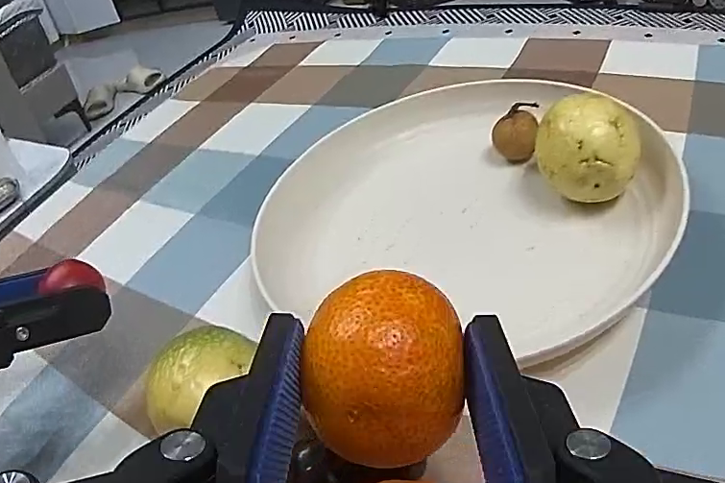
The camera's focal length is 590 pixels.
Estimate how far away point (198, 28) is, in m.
2.559
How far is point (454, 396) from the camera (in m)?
0.112
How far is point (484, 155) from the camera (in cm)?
32.3
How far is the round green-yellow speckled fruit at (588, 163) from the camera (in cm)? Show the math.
Real size: about 4.9 cm
Endpoints: (588, 93), (588, 202)
Apparent size = 202 - 93 = 109 px
Depth = focal length * real size / apparent size = 590 * 4.9 / 109 = 26.5 cm
